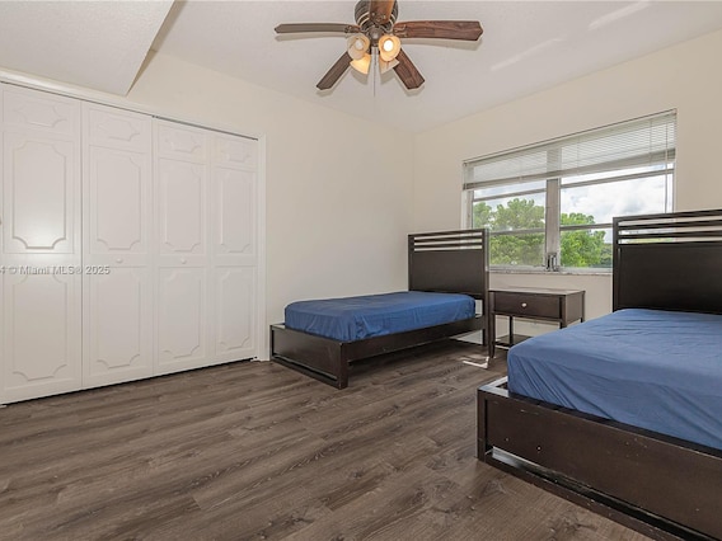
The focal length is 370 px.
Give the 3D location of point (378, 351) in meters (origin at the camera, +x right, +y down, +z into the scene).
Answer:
(0.14, 0.67, 3.06)

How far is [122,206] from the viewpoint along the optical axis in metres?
2.89

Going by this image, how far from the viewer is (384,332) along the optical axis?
3132mm

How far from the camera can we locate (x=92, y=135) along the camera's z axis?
2752 mm

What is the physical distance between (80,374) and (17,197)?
4.35 feet

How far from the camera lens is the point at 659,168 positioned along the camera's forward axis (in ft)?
10.4

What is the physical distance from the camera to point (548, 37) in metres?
2.83

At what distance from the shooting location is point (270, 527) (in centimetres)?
136

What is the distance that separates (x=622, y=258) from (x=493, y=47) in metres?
2.02

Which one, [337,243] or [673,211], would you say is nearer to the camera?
[673,211]

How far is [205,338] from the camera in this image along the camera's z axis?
3.35 m

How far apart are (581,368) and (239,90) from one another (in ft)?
11.5

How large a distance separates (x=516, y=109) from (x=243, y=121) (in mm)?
2848

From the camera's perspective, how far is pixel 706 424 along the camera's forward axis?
1.25 meters

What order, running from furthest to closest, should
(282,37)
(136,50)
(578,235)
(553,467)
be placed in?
(578,235) → (282,37) → (136,50) → (553,467)

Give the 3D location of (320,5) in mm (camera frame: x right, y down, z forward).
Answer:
(-272, -1774, 2463)

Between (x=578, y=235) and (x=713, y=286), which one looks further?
(x=578, y=235)

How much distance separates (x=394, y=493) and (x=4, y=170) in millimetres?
3139

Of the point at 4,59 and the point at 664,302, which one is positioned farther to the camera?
the point at 664,302

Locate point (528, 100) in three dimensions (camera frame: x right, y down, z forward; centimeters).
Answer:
(174, -178, 390)

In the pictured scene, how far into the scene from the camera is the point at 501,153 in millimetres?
4172

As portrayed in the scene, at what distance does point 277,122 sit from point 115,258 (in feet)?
6.49

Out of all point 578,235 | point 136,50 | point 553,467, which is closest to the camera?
point 553,467
